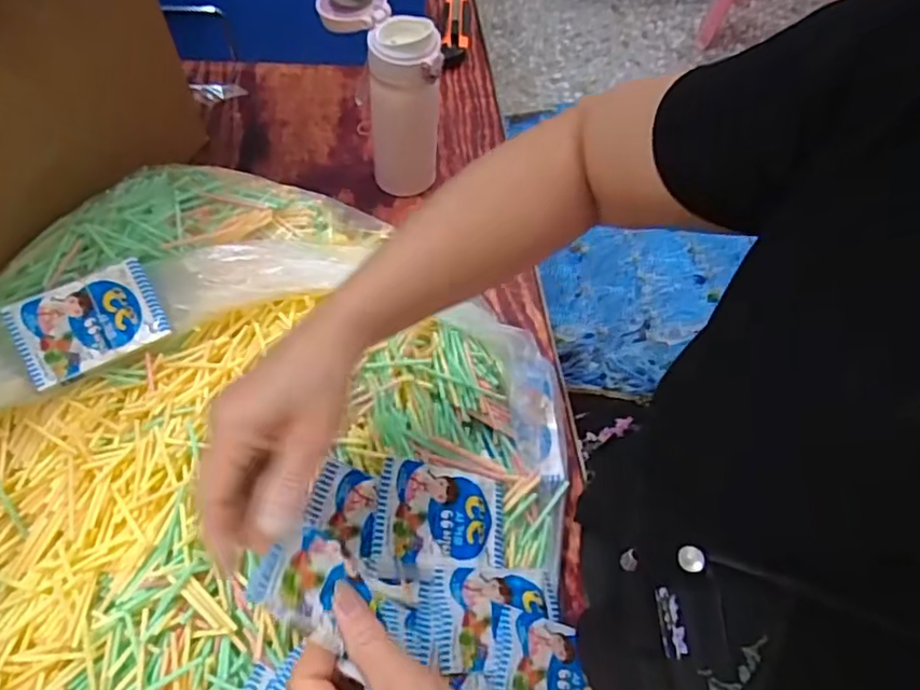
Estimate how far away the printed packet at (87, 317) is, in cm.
51.5
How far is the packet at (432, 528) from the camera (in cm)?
46.2
